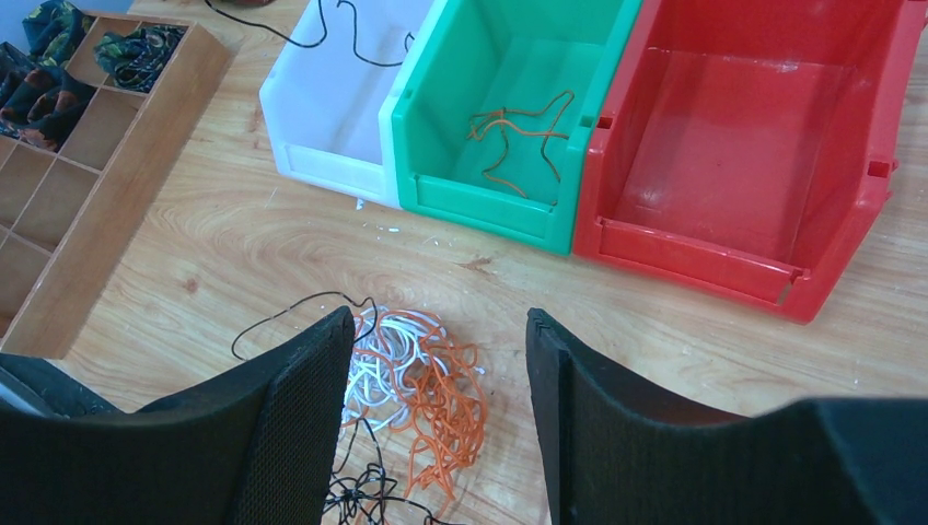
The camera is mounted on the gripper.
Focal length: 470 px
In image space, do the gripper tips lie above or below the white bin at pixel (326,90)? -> Below.
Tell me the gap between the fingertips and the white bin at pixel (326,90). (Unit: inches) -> About 11.6 in.
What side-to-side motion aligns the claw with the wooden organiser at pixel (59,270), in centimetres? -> Left by 35.1 cm.
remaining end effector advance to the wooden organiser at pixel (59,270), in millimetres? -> About 178 mm.
